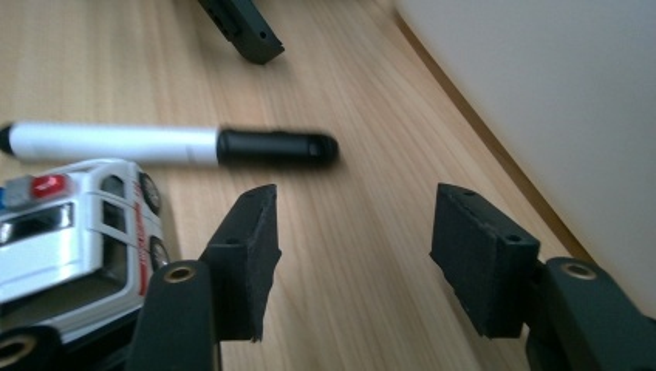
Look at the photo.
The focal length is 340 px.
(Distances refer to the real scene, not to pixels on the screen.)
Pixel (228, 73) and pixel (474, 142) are 0.124 m apart.
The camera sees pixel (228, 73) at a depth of 0.170 m.
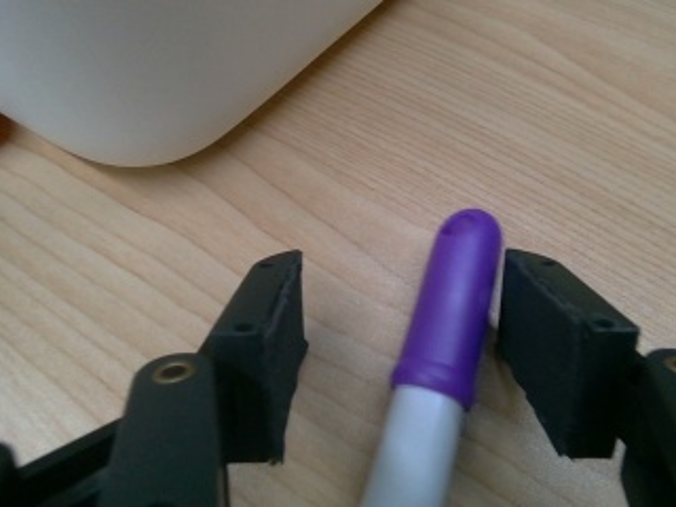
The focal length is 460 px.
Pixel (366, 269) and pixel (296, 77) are 0.078 m apart.
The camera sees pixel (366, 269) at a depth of 0.118 m.
